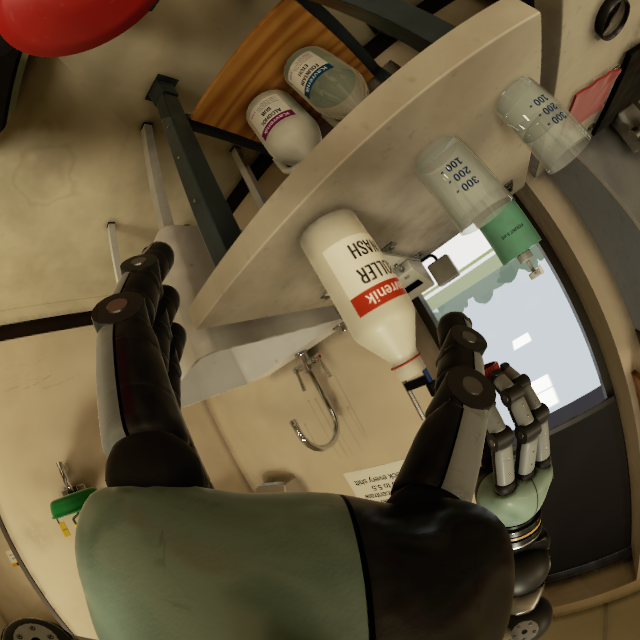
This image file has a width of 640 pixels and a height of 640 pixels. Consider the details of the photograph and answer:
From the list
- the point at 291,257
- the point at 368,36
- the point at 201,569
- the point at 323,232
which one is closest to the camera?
the point at 201,569

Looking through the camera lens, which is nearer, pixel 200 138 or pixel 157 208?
pixel 157 208

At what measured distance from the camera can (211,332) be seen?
0.50 metres

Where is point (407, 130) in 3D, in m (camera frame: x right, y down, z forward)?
(0.086, -0.187, 0.227)

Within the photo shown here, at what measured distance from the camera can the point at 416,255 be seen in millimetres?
699

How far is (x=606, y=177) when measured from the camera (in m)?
0.40

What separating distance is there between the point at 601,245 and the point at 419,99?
2.183 ft

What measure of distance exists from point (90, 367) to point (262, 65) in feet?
5.46

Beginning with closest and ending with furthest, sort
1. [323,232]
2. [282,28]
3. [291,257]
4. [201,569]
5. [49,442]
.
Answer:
1. [201,569]
2. [323,232]
3. [291,257]
4. [282,28]
5. [49,442]

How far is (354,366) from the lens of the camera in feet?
3.26

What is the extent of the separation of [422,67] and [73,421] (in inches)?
71.24

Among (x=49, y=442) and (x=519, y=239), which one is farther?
(x=49, y=442)

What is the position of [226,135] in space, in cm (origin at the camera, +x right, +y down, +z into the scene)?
(-28.2, -55.6, 69.4)

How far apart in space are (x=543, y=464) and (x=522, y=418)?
6.5 centimetres

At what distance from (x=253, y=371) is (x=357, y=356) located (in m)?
0.45

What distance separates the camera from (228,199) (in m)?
1.28

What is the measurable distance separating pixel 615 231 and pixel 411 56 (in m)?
0.87

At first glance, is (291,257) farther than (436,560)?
Yes

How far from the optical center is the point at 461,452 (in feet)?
0.21

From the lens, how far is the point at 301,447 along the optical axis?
1.22m

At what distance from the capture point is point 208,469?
57.12 inches

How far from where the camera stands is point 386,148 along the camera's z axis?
0.24 meters

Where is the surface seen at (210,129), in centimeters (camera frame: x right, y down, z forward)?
(-31.5, -54.9, 64.4)
